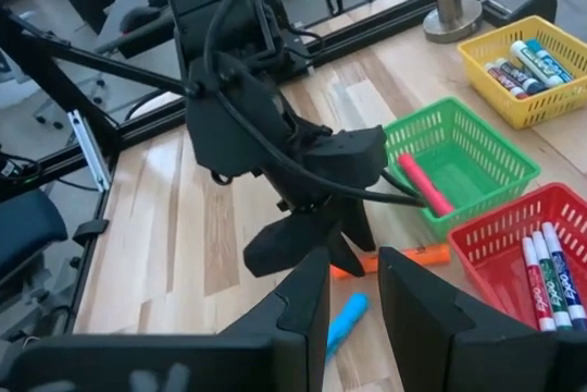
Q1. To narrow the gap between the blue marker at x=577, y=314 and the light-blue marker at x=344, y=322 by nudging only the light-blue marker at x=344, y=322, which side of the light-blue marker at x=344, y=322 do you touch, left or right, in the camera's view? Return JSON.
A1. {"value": "left"}

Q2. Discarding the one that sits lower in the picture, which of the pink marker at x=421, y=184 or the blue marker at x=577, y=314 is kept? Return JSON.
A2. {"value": "the pink marker"}

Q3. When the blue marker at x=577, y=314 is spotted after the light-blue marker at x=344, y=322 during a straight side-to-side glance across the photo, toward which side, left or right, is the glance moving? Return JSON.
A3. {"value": "right"}

